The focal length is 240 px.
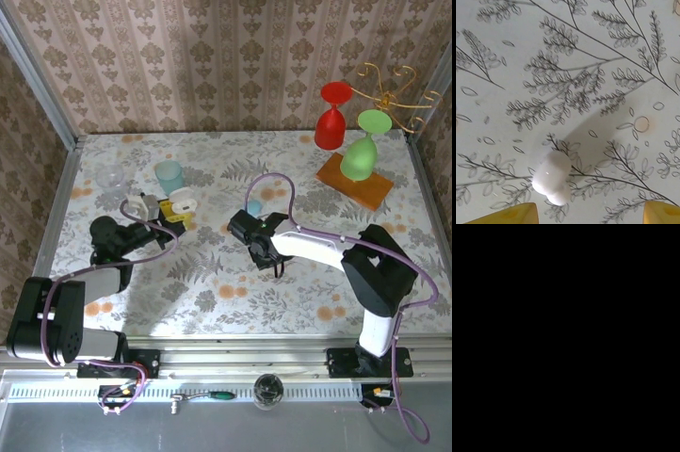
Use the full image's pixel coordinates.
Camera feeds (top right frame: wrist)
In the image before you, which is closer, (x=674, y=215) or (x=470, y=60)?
(x=674, y=215)

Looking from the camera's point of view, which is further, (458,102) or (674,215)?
(458,102)

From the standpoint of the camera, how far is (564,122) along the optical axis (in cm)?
11.9

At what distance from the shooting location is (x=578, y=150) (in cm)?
12.2

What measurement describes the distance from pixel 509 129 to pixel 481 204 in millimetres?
39

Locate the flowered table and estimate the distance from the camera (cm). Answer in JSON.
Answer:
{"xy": [666, 50], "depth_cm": 12.4}

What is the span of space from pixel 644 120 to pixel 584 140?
1.37 inches

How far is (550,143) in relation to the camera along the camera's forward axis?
0.389ft

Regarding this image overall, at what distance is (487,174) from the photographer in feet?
0.38

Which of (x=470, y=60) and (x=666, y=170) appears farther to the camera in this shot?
(x=666, y=170)

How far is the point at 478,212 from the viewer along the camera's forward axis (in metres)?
0.12

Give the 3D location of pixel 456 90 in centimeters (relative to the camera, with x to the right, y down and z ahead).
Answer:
(-4.8, -0.9, 10.8)

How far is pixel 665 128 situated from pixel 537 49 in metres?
0.08

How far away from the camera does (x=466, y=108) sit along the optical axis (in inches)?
4.31

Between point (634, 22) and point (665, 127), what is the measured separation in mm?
59

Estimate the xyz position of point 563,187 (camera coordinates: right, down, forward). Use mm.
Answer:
(-2, 38, 119)

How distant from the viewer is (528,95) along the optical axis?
0.373ft

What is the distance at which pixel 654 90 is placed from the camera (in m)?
0.13
